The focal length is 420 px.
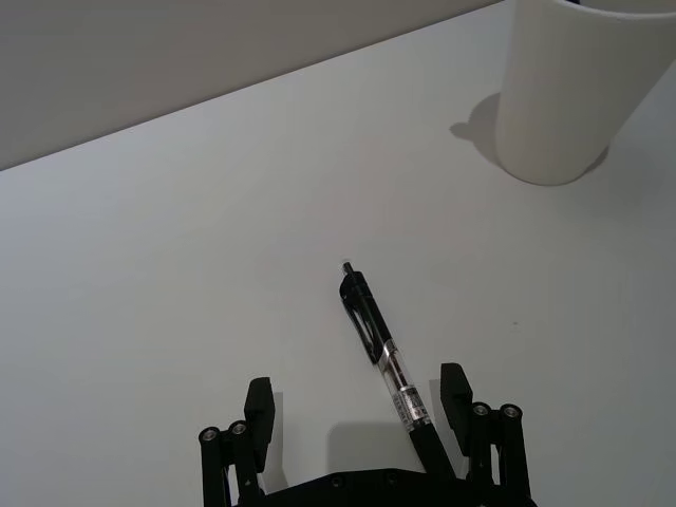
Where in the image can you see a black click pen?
(378, 341)

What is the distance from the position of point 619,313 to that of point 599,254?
0.117 ft

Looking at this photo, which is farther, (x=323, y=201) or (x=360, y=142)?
(x=360, y=142)

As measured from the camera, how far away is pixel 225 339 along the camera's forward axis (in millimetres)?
215

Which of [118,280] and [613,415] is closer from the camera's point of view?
[613,415]

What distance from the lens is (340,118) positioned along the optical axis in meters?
0.30

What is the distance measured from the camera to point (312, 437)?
0.19 m

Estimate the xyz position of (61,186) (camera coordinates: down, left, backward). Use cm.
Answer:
(-3.9, 17.9, -26.5)

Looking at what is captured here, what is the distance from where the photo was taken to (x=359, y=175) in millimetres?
270

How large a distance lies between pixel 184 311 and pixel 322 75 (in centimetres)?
20.9

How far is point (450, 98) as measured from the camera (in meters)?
0.31

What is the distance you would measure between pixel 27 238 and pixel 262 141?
0.15 m

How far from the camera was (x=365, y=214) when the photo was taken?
0.25m

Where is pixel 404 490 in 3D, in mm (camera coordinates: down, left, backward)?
(67, -18, -114)

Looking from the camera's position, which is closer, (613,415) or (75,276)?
(613,415)

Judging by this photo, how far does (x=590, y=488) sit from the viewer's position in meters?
0.18

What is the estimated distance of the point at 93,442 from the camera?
0.626 feet

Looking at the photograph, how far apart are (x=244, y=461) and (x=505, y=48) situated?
13.24 inches
